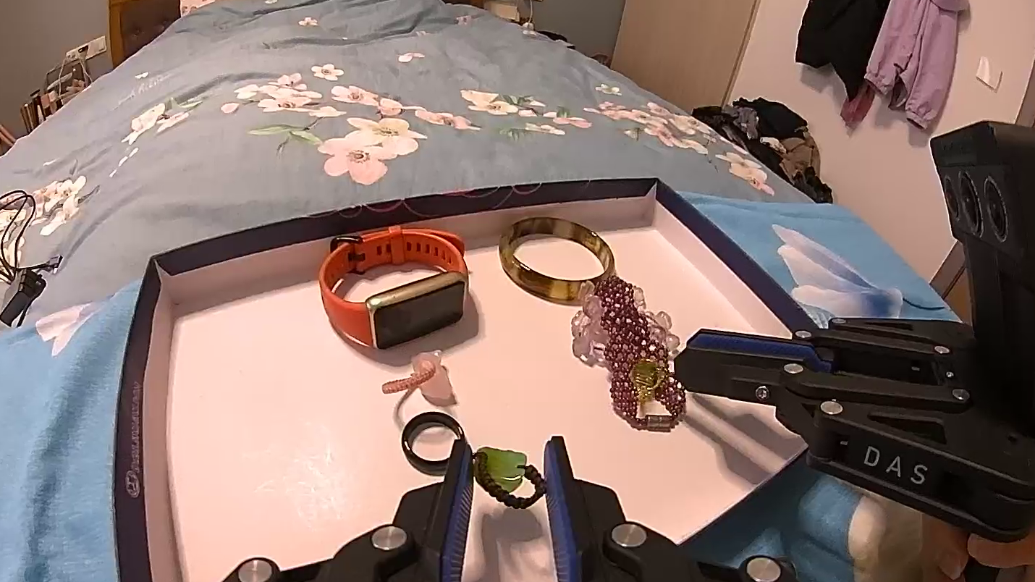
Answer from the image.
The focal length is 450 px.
What's the camera's distance to the watch in inches? Leave out the unit. 6.8
need width of the watch
(Unit: inches) Leave out the unit. 2.4
